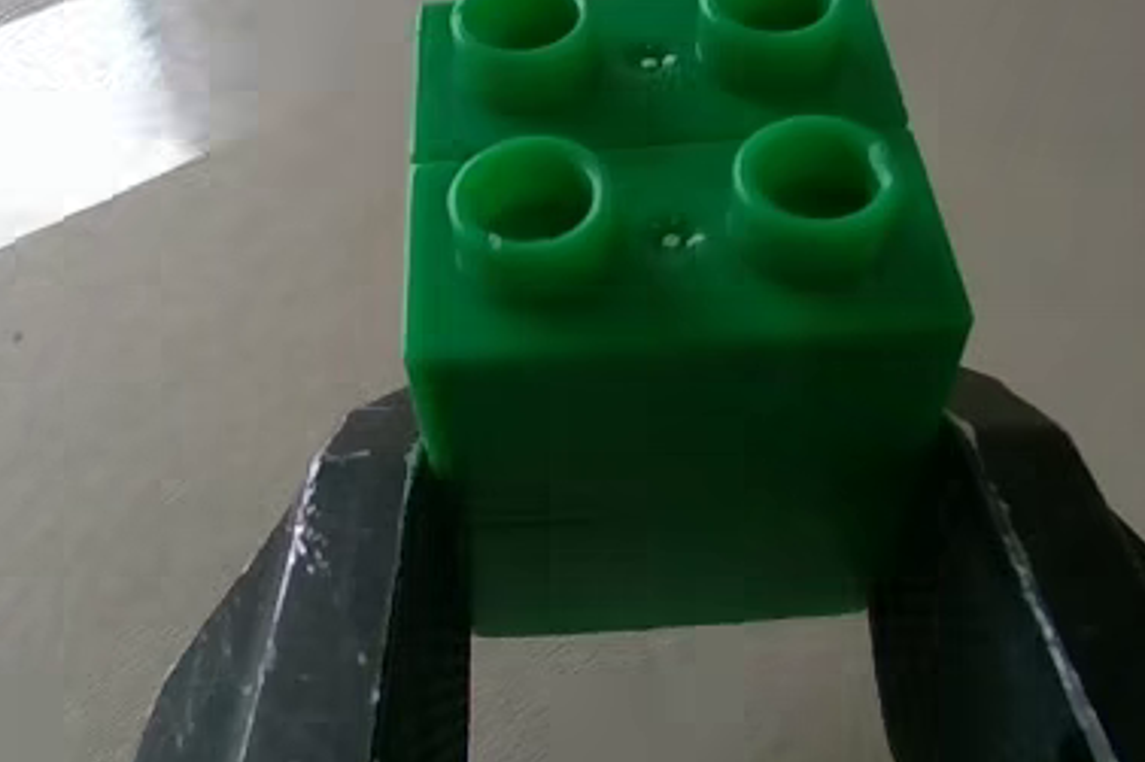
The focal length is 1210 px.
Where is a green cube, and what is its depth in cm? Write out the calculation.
Position in the image: (687, 311)
Endpoints: (408, 310), (956, 274)
Size in pixels = √((956 - 408)² + (310 - 274)²) = 549 px
Actual size ≈ 3.3 cm
Distance from the camera = focal length × actual size / size in pixels = 1210 × 3.3 / 549 = 7.3 cm
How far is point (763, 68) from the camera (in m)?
0.080
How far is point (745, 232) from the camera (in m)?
0.071
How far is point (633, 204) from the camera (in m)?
0.075
